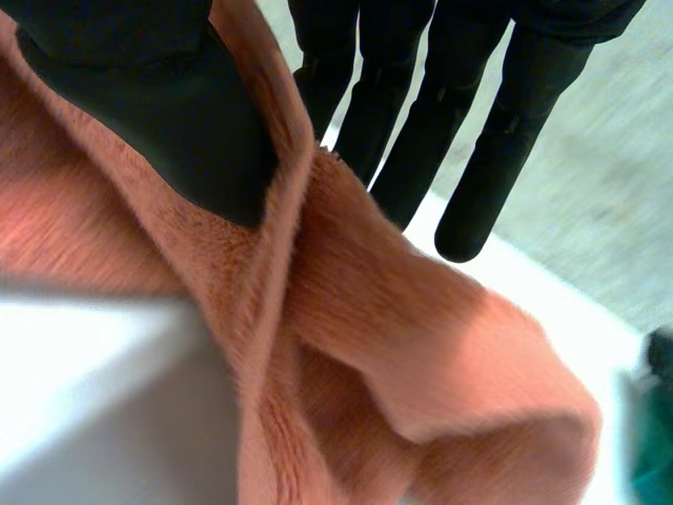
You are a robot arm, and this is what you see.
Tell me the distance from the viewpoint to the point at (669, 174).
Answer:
0.50 m
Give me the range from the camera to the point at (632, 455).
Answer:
0.26 m
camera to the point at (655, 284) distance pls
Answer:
0.53 m
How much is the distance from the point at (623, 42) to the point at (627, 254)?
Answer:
0.26 m
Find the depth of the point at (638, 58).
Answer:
0.49 m
